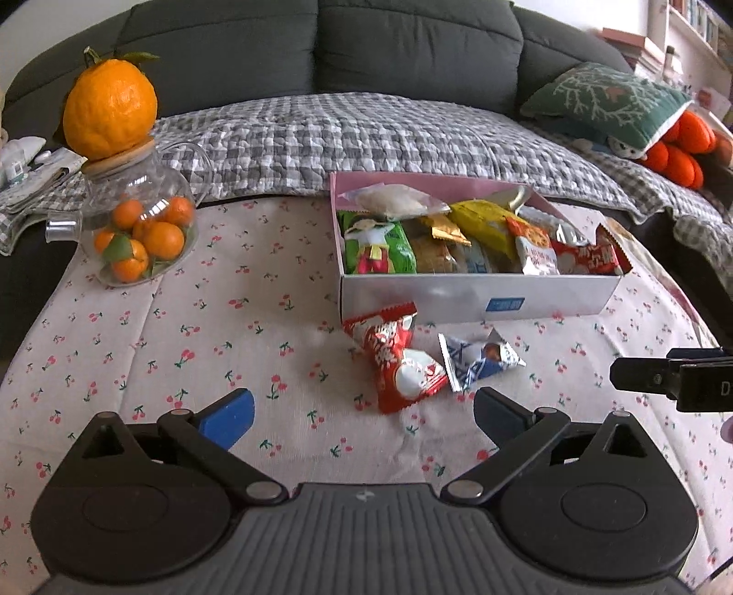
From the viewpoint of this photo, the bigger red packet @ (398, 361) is 20 cm away.
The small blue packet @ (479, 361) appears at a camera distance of 20 cm.
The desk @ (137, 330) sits 24 cm from the camera.
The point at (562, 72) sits 72 cm from the camera.
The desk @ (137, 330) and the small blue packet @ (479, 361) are 26 cm apart.
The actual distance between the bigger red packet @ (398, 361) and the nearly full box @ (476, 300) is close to 8 cm.
